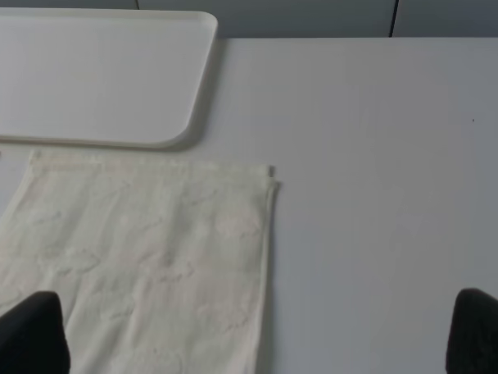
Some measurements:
**What distance is the cloth seen at (150, 246) from the camera at?**
438mm.

**What side-to-side motion aligns the claw with the cloth seen at (150, 246)?**
Left: 73mm.

